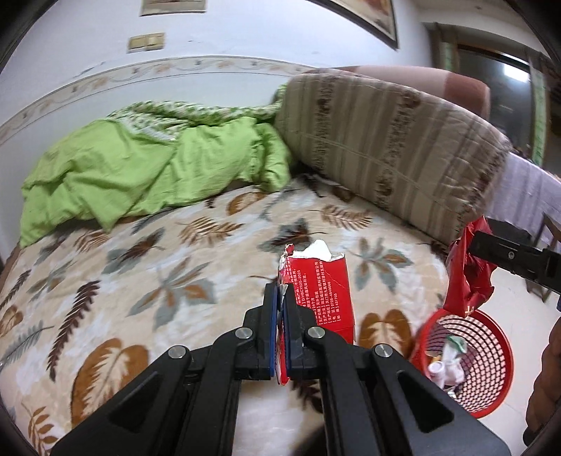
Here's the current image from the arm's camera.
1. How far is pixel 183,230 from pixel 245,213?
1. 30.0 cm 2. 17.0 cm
2
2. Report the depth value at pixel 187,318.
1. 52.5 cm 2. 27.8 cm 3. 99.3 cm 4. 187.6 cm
2
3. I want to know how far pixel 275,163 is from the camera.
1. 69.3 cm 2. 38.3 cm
1
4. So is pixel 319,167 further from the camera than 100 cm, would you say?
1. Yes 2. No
2
